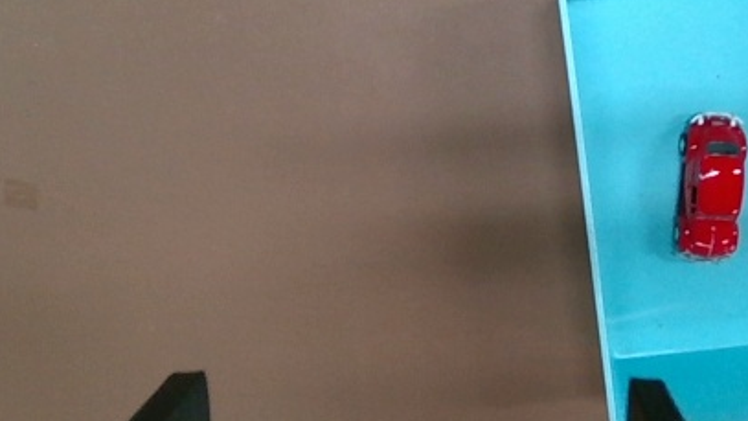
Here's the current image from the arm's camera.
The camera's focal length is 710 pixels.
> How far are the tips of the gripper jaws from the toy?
15.7 inches
